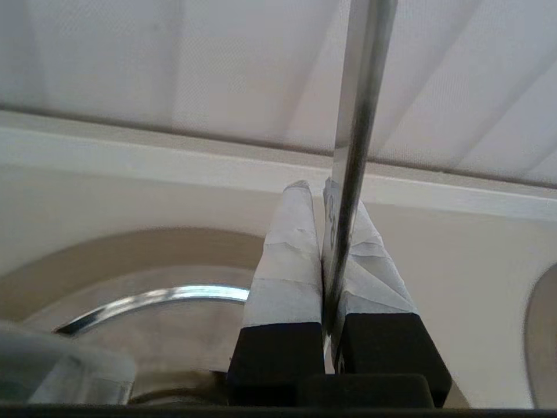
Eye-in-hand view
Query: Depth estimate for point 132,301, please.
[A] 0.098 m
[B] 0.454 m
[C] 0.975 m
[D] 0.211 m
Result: D
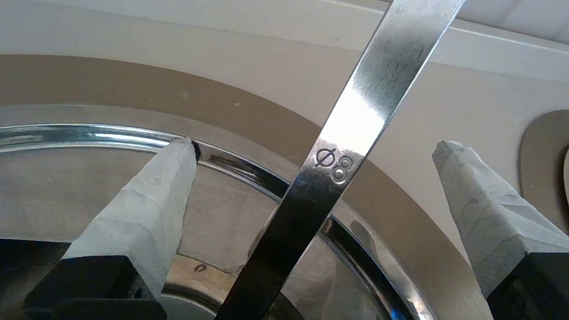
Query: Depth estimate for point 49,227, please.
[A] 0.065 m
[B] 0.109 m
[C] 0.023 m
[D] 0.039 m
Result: B
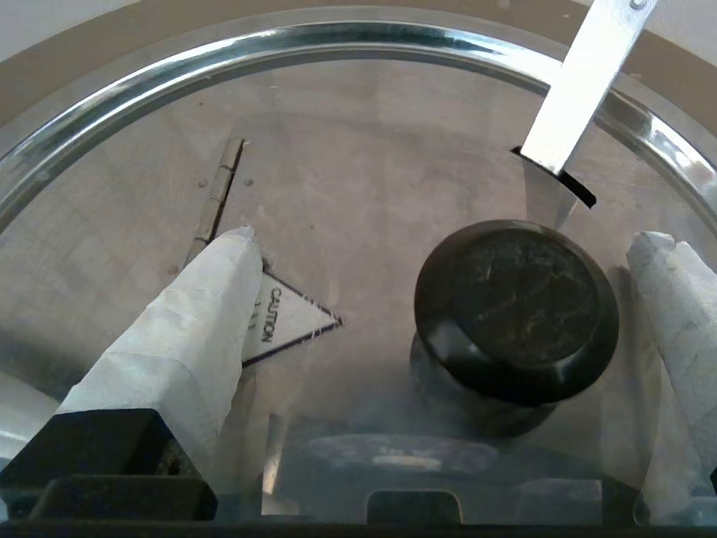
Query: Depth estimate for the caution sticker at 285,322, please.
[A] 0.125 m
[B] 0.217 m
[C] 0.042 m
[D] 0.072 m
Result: A
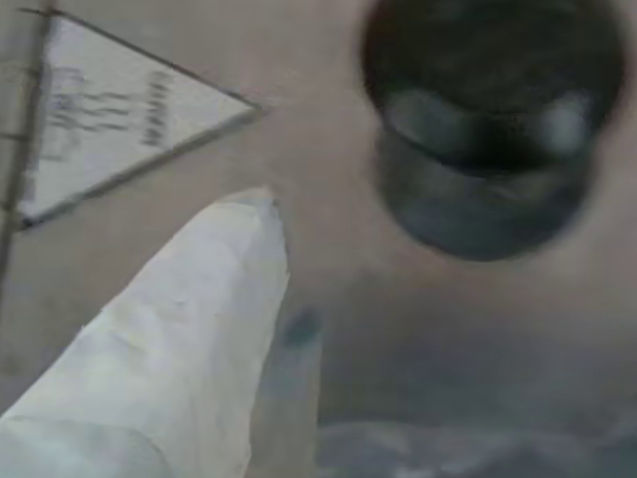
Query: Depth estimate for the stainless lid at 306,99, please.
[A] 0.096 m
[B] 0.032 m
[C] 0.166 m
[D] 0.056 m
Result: C
